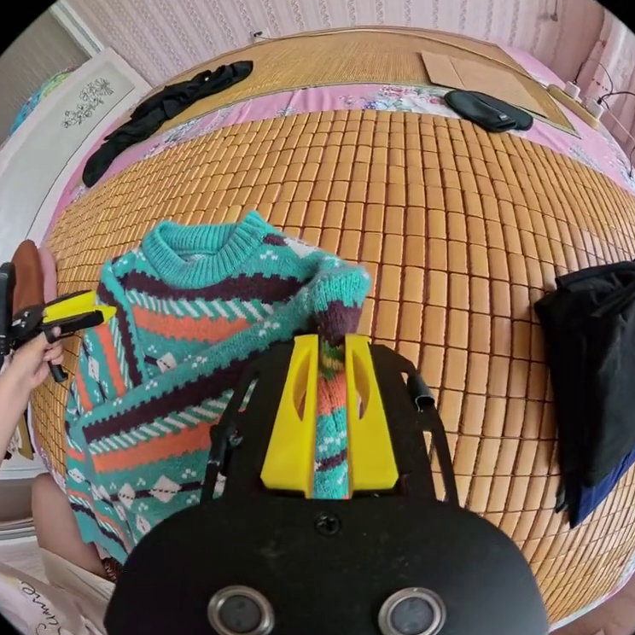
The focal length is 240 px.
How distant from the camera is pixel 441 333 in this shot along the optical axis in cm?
20.6

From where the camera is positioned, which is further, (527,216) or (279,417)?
(527,216)

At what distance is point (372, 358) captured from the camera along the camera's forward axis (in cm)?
10.0

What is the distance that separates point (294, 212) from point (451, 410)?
0.275 metres

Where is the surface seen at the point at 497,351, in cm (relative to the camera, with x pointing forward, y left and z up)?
(18.8, -17.1, -2.9)

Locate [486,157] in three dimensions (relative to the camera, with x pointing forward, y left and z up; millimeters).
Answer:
(250, -238, 236)

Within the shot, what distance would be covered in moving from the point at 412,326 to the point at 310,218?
0.169m

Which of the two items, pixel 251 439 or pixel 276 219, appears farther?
pixel 276 219

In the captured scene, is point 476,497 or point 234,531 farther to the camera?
point 476,497

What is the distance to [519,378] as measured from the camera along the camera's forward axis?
17.5 cm

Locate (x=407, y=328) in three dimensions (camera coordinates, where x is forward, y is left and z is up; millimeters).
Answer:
(214, -84, -9)

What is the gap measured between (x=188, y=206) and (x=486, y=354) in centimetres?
44.8

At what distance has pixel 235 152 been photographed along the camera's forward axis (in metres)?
0.357

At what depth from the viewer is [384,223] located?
25.2 cm

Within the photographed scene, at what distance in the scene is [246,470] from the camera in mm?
58

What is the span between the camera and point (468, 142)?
26.3cm

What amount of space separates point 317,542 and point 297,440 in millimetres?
33

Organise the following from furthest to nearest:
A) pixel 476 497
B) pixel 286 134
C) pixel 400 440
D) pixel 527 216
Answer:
pixel 286 134 → pixel 527 216 → pixel 476 497 → pixel 400 440

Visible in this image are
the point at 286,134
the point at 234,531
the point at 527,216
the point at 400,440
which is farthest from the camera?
the point at 286,134

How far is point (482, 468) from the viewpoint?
160 millimetres

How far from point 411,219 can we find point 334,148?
16.9cm

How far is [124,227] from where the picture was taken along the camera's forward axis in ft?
1.253

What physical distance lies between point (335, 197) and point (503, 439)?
31.9cm
